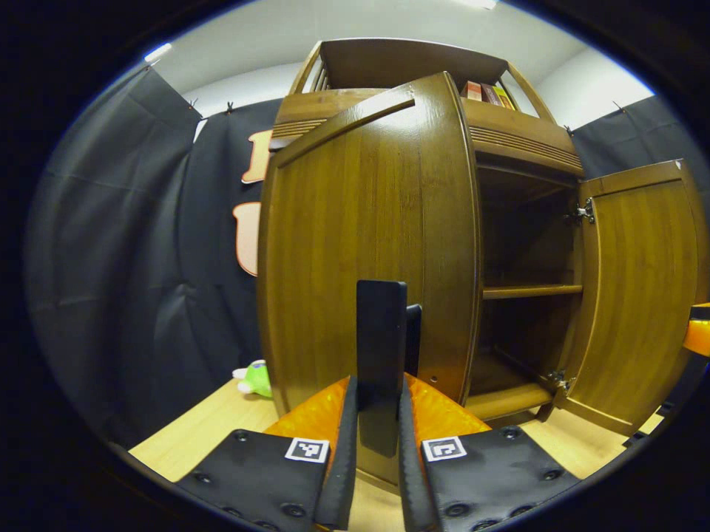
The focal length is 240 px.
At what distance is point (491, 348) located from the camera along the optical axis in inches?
25.26

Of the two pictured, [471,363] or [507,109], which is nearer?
[471,363]

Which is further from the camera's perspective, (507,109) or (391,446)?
(507,109)

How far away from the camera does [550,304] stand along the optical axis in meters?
0.380

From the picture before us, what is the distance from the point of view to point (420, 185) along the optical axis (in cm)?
16.0

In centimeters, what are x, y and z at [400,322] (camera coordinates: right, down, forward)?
(2.2, 3.1, 10.9)

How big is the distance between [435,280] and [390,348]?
0.214 ft

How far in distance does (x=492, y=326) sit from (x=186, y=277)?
114.7cm

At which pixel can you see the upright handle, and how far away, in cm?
(381,347), 11.1 cm

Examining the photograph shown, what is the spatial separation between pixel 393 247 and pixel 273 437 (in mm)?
159

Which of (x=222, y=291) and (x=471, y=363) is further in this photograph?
(x=222, y=291)

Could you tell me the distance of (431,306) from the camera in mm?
151

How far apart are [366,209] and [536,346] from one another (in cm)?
54.3

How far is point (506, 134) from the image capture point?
0.281 metres

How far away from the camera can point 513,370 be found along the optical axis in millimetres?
469

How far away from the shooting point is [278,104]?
34.08 inches

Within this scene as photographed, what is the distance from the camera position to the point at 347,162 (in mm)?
219

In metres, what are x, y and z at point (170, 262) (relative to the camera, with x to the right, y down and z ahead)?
(-0.732, -0.019, 0.726)
